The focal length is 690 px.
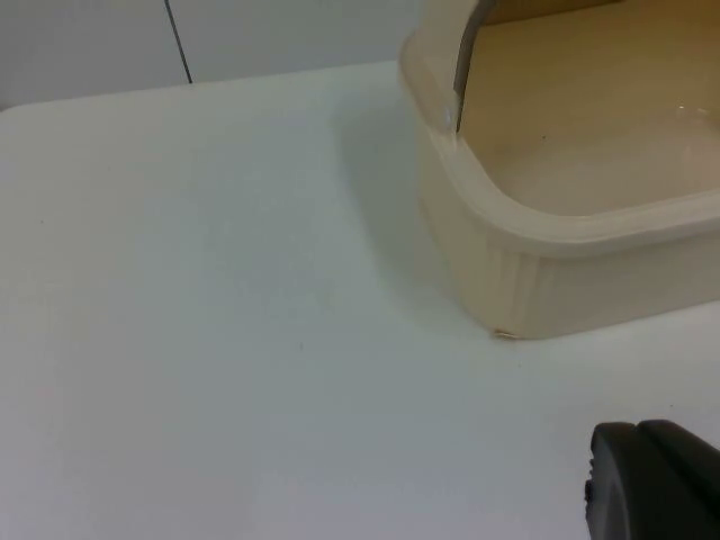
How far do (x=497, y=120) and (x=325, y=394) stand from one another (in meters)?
0.301

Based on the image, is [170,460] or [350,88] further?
[350,88]

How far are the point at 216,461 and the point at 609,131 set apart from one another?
1.501 feet

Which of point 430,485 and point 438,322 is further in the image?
point 438,322

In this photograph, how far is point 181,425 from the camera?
1.576ft

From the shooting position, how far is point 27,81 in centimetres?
69.7

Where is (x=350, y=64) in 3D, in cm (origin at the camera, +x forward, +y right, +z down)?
(73.7, -1.5, -23.1)

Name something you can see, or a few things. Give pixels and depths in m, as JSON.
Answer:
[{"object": "box", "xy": [561, 237], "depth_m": 0.413}]

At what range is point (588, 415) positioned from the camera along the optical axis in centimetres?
47.3

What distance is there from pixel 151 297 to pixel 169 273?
26 mm

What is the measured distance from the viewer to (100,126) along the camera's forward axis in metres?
0.687

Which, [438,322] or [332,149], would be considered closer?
[438,322]

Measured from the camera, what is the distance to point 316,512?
43.9 cm

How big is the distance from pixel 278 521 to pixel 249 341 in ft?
0.458

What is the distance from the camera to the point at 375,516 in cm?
43.6

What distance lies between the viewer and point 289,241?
58.3 centimetres

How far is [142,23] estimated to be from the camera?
668 millimetres

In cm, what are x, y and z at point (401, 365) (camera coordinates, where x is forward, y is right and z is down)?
(50.3, 2.7, 6.1)
